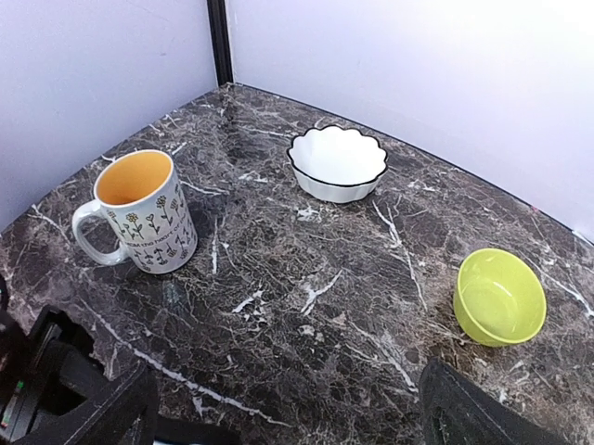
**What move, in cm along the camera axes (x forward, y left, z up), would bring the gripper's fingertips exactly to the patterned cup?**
(19.3, 13.8, 4.8)

